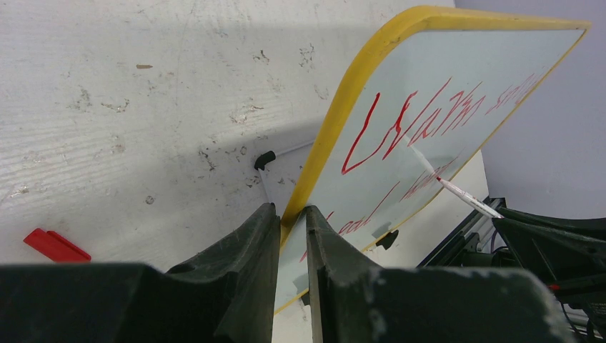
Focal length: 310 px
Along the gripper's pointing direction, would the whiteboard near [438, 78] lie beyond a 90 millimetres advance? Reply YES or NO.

NO

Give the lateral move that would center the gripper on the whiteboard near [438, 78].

Close to 2.6 inches to the right.

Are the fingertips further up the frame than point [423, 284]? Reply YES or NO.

YES.

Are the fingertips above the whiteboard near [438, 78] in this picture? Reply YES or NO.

NO.

